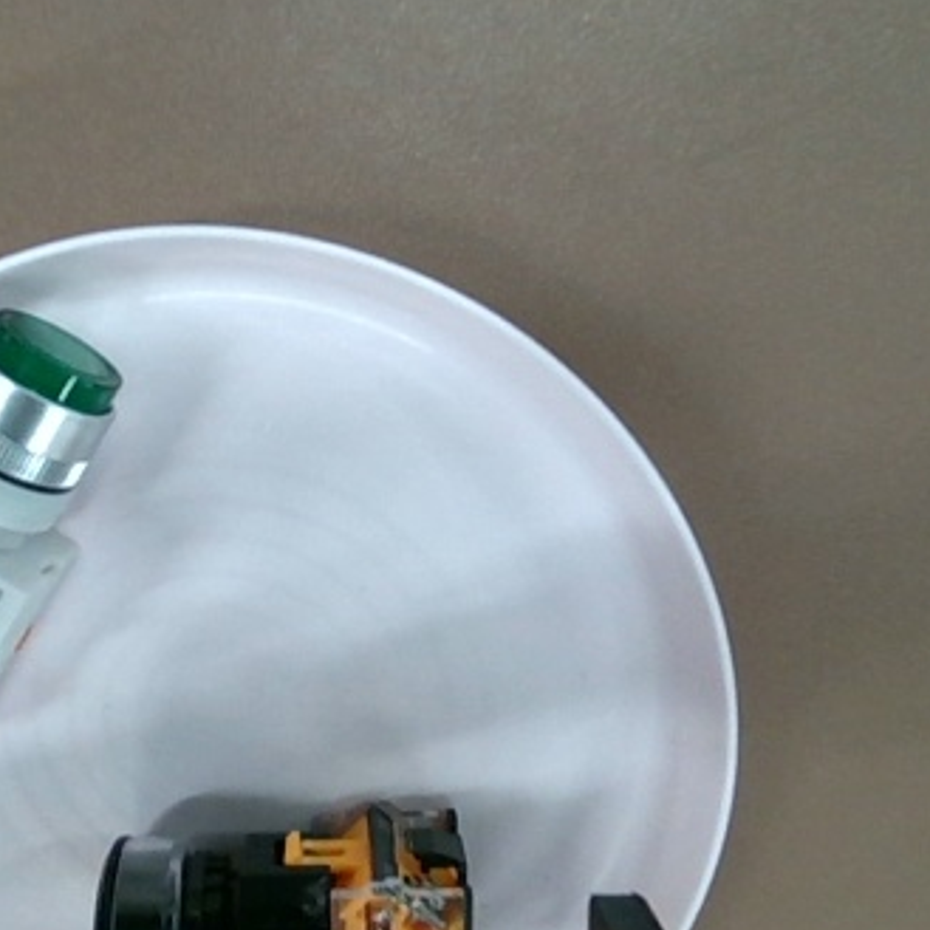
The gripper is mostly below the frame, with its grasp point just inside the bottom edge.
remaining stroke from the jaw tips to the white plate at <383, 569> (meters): 0.043
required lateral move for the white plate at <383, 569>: right
